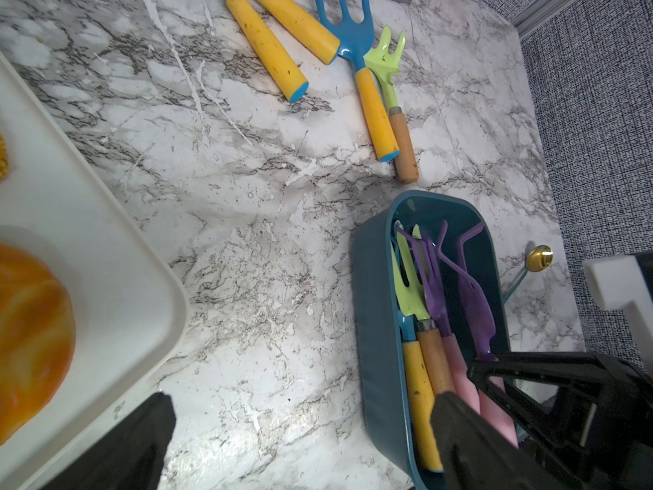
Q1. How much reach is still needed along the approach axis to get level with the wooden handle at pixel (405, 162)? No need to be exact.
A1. 268 millimetres forward.

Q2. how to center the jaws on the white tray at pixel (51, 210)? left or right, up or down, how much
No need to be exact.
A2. Correction is 155 millimetres to the left and 31 millimetres up.

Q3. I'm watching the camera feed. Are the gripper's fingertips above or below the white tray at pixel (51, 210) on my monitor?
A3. In the photo, the gripper's fingertips are below the white tray at pixel (51, 210).

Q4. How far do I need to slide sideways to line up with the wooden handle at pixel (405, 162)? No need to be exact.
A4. Just about 126 millimetres to the right.

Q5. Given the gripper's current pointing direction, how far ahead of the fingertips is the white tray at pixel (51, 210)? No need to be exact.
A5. Close to 101 millimetres.

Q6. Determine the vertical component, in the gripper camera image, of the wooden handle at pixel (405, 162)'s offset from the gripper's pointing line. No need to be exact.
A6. Moving 28 millimetres up aligns it.

